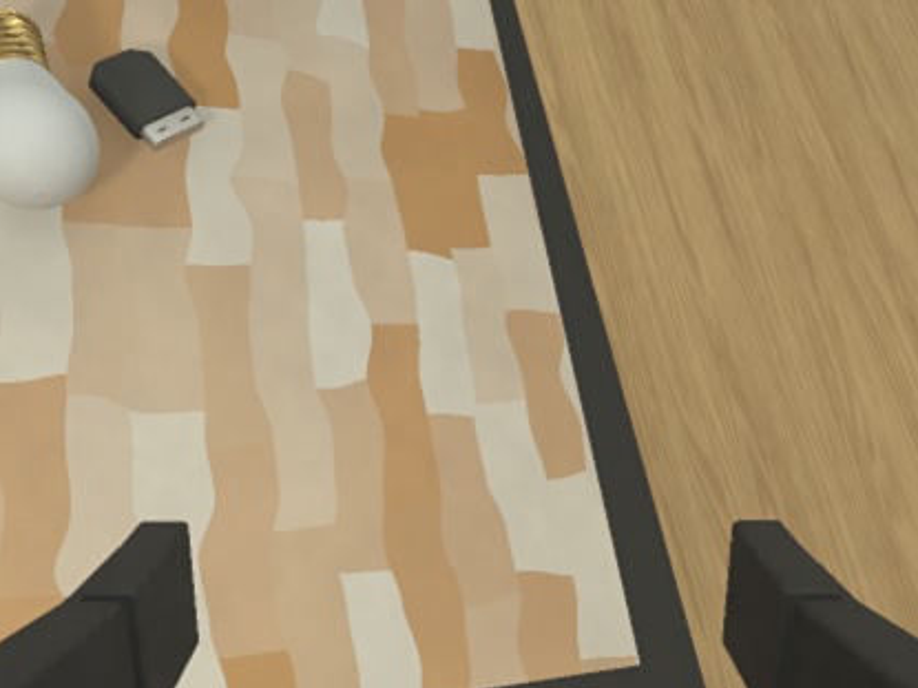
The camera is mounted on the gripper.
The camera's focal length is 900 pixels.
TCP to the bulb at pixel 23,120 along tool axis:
209 mm
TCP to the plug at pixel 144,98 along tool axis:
280 mm
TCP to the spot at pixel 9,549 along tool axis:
155 mm
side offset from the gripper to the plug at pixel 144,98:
139 mm to the left
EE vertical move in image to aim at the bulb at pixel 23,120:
Up
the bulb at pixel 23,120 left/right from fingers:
161 mm to the left
